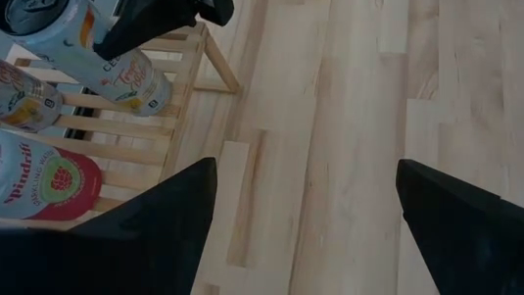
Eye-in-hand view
Sideways and up-down adjustment to point the claw at the white canned beverage at <34, 181> (m)? Return JSON. Positive means right and up. Answer: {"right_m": -0.207, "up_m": -0.074}
Give the up/down error between the gripper's forward axis and the can at <45, 14>, measured in the wrist camera view. [m] Return JSON. Positive means up. Answer: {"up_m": 0.051}
How far is the can at <45, 14> beyond where the jaws currently end, along the gripper axis (m)? Return JSON. Answer: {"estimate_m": 0.122}
How far is the can at <45, 14> displaced sideways from the gripper fingers (m)? Return JSON. Positive means right. Answer: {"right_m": -0.169}
Please estimate how far the white canned beverage at <34, 181> lies ahead of the gripper tips along its pointing axis. [m] Return JSON. Answer: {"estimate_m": 0.119}
